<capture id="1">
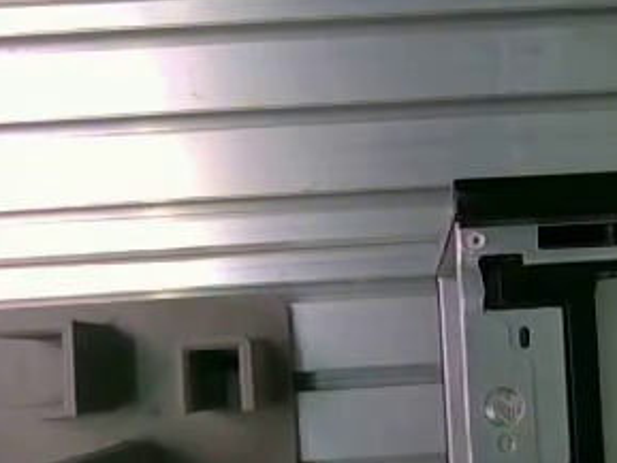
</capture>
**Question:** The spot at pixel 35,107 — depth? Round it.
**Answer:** I'd say 16 inches.

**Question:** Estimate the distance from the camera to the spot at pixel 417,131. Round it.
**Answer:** That's 15 inches.

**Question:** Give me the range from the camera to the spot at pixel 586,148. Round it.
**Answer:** It's 15 inches away.

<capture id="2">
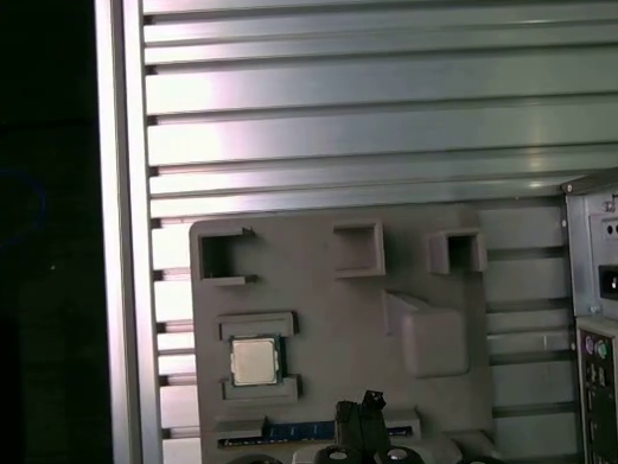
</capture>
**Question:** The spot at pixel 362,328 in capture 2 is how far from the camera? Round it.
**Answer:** Roughly 14 inches from the viewpoint.

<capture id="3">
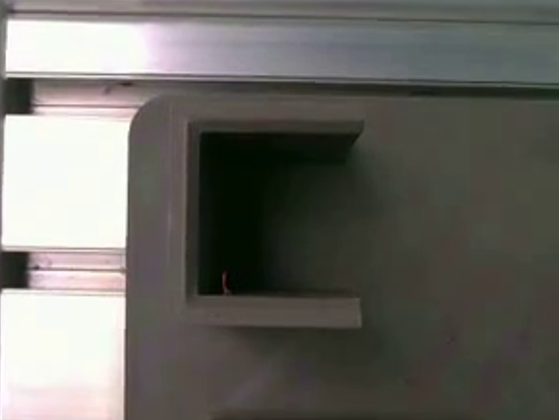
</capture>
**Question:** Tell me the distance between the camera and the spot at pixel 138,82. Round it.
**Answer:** It's roughly 7 inches from the lens.

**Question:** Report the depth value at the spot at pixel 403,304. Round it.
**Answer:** The camera is 7 inches from the spot at pixel 403,304.

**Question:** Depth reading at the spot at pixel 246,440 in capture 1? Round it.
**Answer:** It's 15 inches away.

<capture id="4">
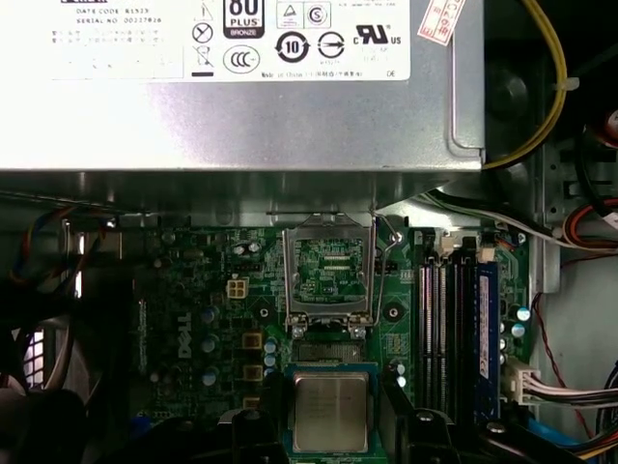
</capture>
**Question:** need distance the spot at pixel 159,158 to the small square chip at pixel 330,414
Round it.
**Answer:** approx 5 inches

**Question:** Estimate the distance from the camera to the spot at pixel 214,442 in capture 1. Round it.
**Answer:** It's roughly 15 inches from the lens.

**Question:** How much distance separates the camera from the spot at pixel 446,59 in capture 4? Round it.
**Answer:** Estimated at 3 inches.

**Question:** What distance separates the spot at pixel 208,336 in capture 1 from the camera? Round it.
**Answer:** 15 inches or so.

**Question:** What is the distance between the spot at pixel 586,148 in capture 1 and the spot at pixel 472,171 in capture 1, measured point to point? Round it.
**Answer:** roughly 2 inches

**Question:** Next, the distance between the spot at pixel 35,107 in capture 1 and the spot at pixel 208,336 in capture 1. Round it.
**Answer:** I get 5 inches.

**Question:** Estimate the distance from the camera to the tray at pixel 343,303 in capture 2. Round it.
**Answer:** Depth: 14 inches.

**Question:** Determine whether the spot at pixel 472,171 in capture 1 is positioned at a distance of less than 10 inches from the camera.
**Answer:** no

